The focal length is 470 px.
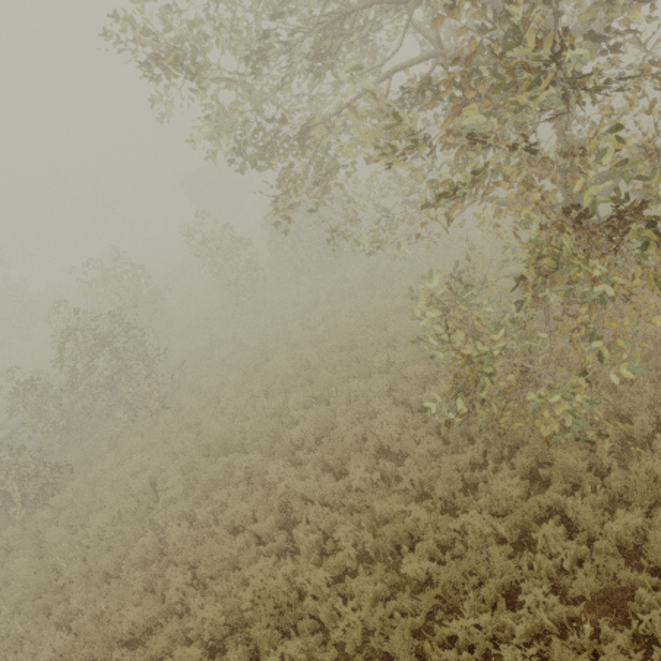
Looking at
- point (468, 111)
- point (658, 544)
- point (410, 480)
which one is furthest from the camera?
point (410, 480)

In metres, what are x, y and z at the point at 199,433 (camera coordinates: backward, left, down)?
(-13.54, 3.72, 3.02)

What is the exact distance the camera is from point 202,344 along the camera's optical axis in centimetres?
1865

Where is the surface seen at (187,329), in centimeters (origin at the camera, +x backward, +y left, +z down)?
(-2137, 624, 7)

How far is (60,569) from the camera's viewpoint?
1035 centimetres

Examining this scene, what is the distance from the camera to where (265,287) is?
74.0 ft

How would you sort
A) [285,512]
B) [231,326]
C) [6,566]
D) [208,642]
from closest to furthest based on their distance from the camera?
[208,642] < [285,512] < [6,566] < [231,326]

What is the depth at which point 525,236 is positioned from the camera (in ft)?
50.6

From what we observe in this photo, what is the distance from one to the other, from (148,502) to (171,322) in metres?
13.2

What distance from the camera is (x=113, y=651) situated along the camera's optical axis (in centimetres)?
788

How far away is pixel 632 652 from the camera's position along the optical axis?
4291mm

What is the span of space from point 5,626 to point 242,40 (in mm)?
11884

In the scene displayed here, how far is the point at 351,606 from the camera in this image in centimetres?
624

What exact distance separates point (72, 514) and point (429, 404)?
9880 mm

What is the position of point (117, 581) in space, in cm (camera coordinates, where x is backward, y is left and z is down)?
(-850, 389, 464)

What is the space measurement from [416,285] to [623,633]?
1182cm

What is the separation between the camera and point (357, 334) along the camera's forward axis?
1412 cm

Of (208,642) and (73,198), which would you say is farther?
(73,198)

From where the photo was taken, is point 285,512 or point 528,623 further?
point 285,512

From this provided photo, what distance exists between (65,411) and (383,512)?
40.1 feet

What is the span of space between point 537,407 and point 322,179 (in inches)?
225

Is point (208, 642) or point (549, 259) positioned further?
point (208, 642)

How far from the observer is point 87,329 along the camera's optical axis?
16.4 meters
